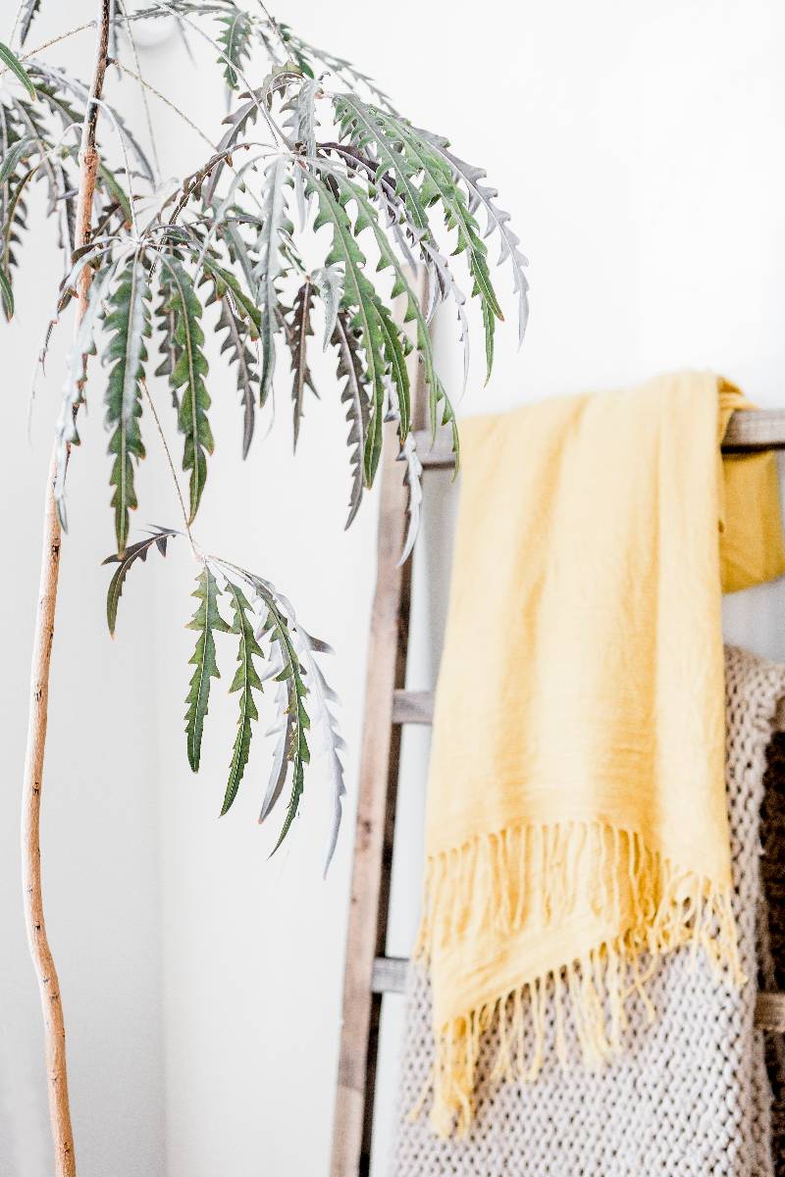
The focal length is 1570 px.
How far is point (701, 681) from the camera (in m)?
1.470
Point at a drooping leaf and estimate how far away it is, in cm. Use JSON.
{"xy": [357, 308], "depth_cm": 103.3}
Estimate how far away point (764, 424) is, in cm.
153.1
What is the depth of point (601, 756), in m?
1.498
